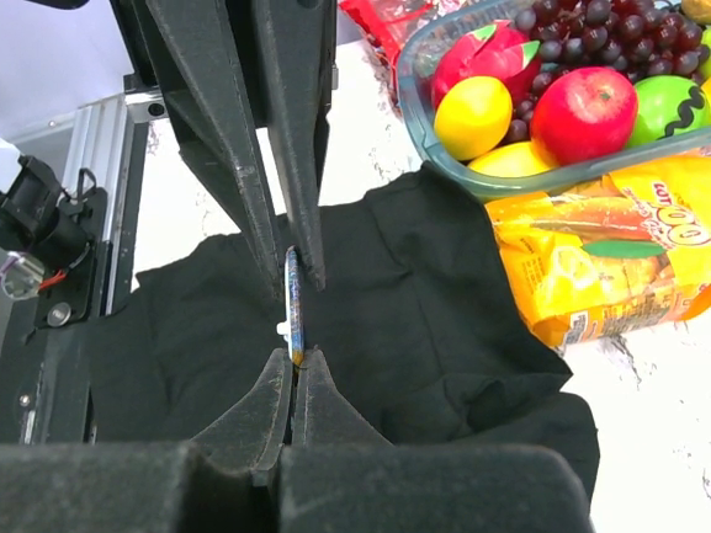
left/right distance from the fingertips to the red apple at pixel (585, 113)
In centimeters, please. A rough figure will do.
22 centimeters to the right.

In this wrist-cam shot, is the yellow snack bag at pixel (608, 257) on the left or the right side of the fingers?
Right.

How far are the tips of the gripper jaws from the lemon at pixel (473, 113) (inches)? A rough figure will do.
Approx. 14 inches.

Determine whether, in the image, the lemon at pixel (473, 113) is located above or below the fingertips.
Above.

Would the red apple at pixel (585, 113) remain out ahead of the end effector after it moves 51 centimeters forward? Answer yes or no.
No.

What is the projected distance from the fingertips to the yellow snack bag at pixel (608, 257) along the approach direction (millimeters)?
Approx. 172 millimeters.

